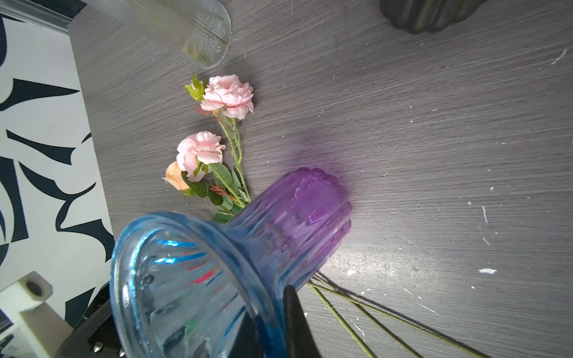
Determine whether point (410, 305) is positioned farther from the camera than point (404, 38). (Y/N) Y
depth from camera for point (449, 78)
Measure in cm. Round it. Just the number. 20
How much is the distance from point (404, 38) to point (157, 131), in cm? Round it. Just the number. 42
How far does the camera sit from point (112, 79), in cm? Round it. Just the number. 43
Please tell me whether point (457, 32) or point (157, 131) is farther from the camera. point (157, 131)
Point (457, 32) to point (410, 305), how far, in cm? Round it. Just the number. 28
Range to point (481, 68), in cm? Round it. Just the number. 19
